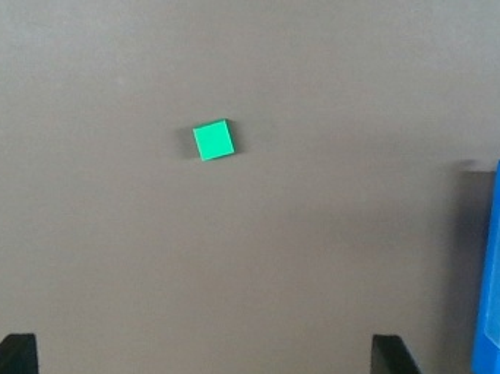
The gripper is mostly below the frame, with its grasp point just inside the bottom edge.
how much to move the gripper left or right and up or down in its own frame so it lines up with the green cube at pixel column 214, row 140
left by 0.8 inches / up by 1.6 inches

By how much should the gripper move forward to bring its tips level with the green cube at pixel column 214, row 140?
~17.4 inches

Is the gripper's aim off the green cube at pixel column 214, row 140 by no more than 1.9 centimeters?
nope

